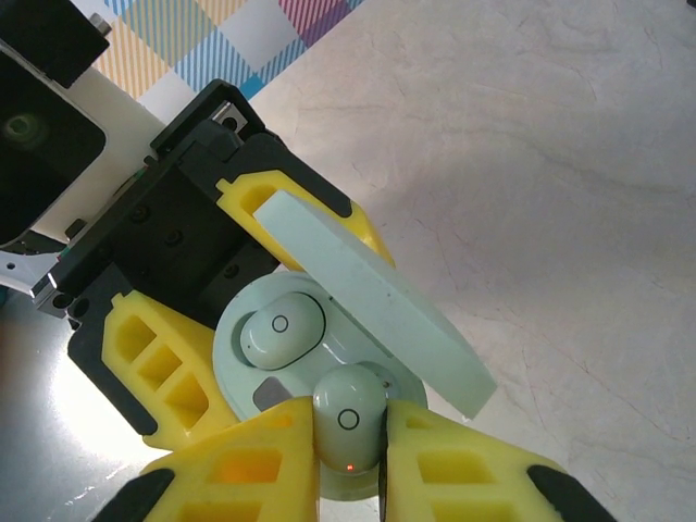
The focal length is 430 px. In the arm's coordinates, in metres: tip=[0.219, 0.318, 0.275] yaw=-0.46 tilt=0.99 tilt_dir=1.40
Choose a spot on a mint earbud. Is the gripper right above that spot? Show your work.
Mint earbud: at (348, 419)
Spot straight below the gripper: (349, 423)
Error right in the image: about 0.006 m
Error up in the image: about -0.001 m
Image right, in the arm's axes = (cos(yaw), sin(yaw)) = (cos(-0.46), sin(-0.46)) = (0.896, -0.444)
Image up, in the arm's axes = (-sin(yaw), cos(yaw)) = (0.444, 0.896)
Move = error right * image right + error up * image up = 0.006 * (0.896, -0.444) + (-0.001) * (0.444, 0.896) = (0.005, -0.004) m
New position = tip + move = (0.219, 0.318) + (0.005, -0.004) = (0.224, 0.314) m
Length of the move = sqrt(0.005^2 + (-0.004)^2) = 0.006 m
Lined up (within 0.02 m)? 0.006 < 0.02, so yes
